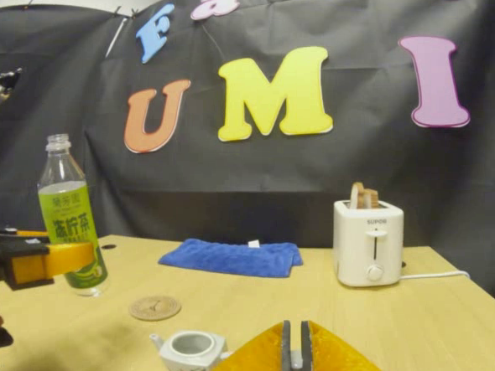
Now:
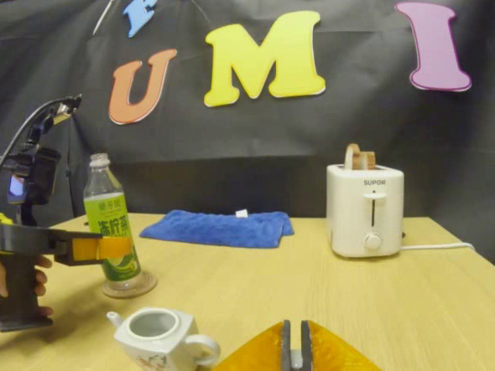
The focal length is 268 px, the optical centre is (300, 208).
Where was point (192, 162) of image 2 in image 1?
[207, 194]
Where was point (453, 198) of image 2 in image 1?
[451, 228]
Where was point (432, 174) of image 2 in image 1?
[431, 207]
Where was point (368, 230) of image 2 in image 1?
[371, 263]
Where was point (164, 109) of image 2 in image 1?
[179, 140]
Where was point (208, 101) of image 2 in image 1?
[222, 136]
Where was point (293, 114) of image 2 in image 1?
[302, 151]
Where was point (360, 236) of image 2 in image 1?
[363, 268]
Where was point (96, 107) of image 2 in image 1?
[111, 133]
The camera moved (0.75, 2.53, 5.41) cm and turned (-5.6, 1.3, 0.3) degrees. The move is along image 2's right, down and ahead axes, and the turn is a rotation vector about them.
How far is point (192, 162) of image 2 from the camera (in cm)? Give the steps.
Same point in image 1: (207, 194)
Lens distortion: too large to triangulate
Depth by eye ≈ 72.9 cm
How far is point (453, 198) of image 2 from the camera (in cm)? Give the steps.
Same point in image 1: (451, 228)
Lens distortion: too large to triangulate
Depth by eye ≈ 60.6 cm
